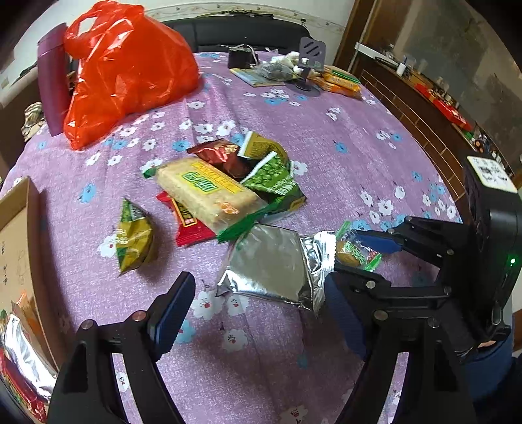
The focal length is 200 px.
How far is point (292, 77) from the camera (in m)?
0.359
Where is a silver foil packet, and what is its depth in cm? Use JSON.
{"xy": [270, 264], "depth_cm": 13.9}
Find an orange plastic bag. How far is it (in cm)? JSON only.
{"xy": [142, 75], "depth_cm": 19.8}
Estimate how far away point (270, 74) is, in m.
0.333
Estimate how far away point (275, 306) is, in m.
0.147
